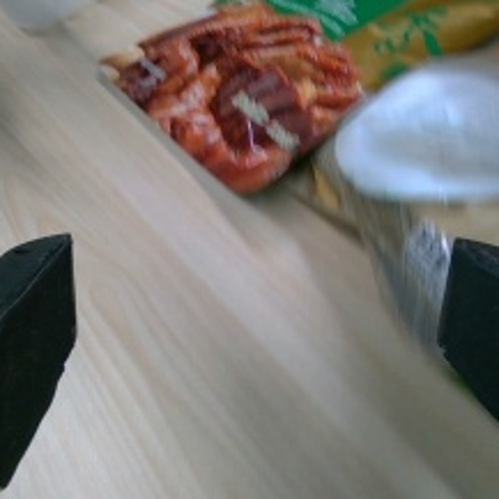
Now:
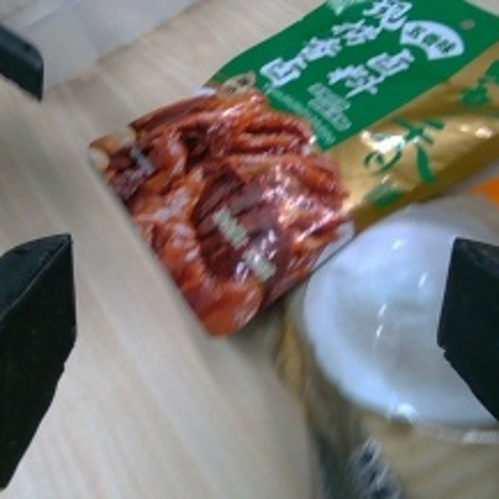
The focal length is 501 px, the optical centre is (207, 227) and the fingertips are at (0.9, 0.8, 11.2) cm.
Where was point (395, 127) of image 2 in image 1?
[400, 18]
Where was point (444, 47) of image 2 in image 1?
out of view
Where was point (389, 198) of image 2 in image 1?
[403, 71]
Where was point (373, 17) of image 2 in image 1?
out of view
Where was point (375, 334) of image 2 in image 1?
[413, 150]
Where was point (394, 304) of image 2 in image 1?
[426, 129]
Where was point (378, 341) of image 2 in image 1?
[417, 153]
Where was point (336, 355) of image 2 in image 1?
[375, 171]
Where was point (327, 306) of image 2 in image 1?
[359, 143]
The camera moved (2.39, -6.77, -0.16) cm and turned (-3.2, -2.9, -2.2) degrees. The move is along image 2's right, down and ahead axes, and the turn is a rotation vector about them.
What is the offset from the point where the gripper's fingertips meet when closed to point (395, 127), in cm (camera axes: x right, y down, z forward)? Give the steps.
Match in image 1: (400, 18)
Lens distortion: small
Corrected for the turn = (400, 18) rotated by (3.2, 2.9, 2.2) degrees = (444, -12)
Disparity in y = -12 - 127 = -139 px
Pixels from centre = -12 - 227 = -239 px
Depth = (focal length × move down - pixels from centre × move ahead) / disparity = (501 × (-6.77) - (-239) × (-0.16)) / (-139) = (-3391.77 - 38.24) / (-139) = -3430.01 / (-139) = 24.7 cm
Right of the camera = (x - centre x) × depth / focal length = (395 - 207) × 24.7 / 501 = 9.3 cm
Down from the camera = (y - centre y) × depth / focal length = (127 - 227) × 24.7 / 501 = -4.9 cm
Offset = (right, down, depth) - fingertips = (9.3, -4.9, 24.7) - (0.9, 0.8, 11.2) = (8.4, -5.7, 13.5) cm
If I closed now, would that point be between the fingertips? no
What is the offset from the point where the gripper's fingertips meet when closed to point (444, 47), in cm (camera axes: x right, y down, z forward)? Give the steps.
Match in image 1: out of view, so can't triangulate
Estimated depth ≈ 26.9 cm
Right of the camera ≈ 12.9 cm
Down from the camera ≈ -9.8 cm
Offset = (right, down, depth) - fingertips = (12.9, -9.8, 26.9) - (0.9, 0.8, 11.2) = (12.0, -10.6, 15.7) cm
If I closed now, would that point be between the fingertips? no
